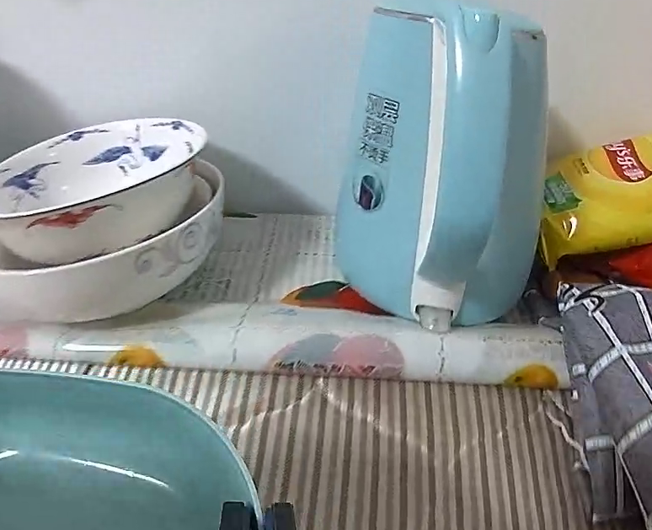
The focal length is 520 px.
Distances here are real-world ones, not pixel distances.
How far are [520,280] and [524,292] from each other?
0.043 m

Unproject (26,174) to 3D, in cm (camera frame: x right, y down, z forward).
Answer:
(-24.0, -8.7, 37.4)

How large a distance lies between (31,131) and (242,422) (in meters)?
0.345

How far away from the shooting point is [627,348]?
25.2 centimetres

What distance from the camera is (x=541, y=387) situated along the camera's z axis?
30.3 cm

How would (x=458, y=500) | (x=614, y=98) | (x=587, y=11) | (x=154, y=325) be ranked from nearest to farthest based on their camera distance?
(x=458, y=500) < (x=154, y=325) < (x=587, y=11) < (x=614, y=98)

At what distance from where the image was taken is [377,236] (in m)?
0.327

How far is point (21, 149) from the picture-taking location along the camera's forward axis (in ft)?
1.409

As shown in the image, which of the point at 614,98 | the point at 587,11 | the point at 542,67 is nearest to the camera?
the point at 542,67

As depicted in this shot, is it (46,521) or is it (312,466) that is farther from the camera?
(312,466)

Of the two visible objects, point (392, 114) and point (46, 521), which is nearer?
point (46, 521)

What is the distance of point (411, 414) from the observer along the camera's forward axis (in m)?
0.294

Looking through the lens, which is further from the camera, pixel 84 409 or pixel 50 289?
pixel 50 289

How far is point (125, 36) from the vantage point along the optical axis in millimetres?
383

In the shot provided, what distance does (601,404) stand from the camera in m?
0.248

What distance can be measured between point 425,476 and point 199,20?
368 millimetres

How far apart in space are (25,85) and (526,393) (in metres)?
0.475

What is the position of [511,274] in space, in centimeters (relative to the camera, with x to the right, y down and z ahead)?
(12.2, 0.2, 32.9)

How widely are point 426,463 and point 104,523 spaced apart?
0.187 m

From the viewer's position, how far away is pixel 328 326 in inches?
12.40

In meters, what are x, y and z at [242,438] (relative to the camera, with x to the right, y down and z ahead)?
(-0.047, 0.097, 0.276)

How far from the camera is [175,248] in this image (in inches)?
12.02

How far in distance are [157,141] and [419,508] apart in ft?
1.106
